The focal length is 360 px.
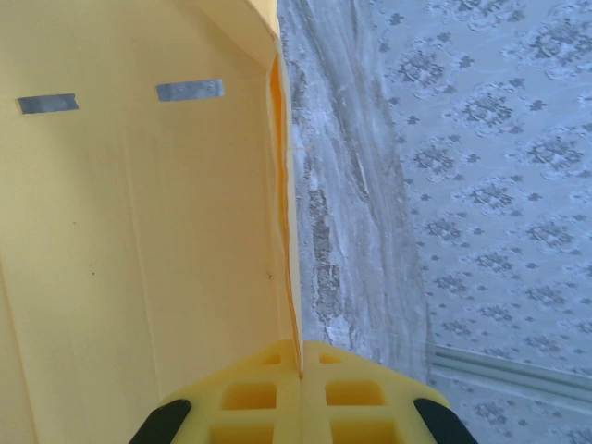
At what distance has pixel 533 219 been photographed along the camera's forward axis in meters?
0.454

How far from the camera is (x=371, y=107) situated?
37.5cm

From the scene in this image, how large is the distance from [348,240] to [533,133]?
9.64 inches

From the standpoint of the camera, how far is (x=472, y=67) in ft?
1.243

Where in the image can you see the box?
[139, 231]

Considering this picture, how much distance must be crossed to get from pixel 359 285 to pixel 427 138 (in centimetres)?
21.3

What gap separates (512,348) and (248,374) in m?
0.687

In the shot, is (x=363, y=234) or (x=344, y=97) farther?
(x=363, y=234)

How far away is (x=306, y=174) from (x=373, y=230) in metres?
0.144

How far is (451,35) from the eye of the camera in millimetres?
368

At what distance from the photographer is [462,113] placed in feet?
1.352

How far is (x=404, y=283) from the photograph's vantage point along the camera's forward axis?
1.612 ft

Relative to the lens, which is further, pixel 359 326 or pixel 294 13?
pixel 359 326

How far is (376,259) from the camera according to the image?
404 mm

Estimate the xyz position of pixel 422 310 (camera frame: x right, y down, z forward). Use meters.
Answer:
(0.199, 0.140, 0.574)

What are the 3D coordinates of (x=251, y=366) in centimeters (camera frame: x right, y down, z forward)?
(-1.0, 3.1, 7.7)

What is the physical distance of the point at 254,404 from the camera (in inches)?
2.88

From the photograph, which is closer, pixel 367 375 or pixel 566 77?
pixel 367 375
